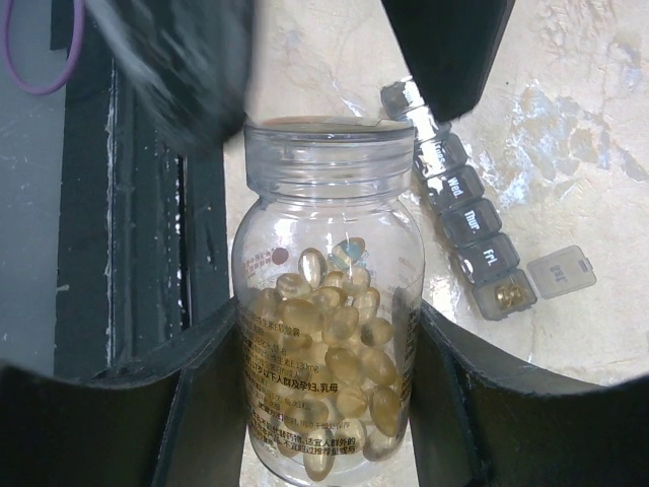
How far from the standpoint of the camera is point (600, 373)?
28.5 cm

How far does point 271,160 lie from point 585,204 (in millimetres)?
306

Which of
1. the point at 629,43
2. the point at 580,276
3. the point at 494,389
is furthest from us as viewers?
the point at 629,43

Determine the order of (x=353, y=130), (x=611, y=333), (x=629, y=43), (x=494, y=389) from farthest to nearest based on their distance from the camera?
(x=629, y=43)
(x=611, y=333)
(x=353, y=130)
(x=494, y=389)

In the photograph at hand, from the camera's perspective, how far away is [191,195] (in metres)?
0.350

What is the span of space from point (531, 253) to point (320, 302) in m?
0.265

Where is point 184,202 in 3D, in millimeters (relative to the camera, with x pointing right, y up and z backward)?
(-130, 41, -348)

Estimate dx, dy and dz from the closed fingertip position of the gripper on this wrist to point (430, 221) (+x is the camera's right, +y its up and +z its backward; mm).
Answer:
(80, 40, -170)

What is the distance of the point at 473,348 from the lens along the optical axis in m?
0.090

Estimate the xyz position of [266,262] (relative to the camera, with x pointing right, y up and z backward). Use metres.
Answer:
(-0.016, -0.003, -0.095)

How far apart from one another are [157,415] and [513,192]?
0.315 meters

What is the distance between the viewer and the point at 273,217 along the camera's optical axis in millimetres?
93

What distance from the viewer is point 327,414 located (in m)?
0.098

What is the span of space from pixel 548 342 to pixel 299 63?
31.0 cm

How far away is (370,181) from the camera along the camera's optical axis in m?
0.085

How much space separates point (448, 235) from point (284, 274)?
0.743 feet

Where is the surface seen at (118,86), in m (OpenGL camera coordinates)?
(-0.202, 0.153, -0.371)

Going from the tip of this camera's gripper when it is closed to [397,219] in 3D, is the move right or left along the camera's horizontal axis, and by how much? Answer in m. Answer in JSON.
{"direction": "right", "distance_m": 0.017}

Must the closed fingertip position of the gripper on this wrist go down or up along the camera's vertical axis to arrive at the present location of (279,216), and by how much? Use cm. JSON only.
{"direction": "up", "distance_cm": 2.5}

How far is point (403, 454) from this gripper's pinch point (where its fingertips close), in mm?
201

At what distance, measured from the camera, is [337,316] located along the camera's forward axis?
0.092 m

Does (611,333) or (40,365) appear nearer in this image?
(611,333)

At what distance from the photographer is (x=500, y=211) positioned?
0.314 m

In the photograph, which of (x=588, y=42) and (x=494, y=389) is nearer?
(x=494, y=389)

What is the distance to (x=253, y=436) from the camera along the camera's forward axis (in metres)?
0.112

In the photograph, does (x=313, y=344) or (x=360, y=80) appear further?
(x=360, y=80)

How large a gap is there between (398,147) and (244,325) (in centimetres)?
5.8
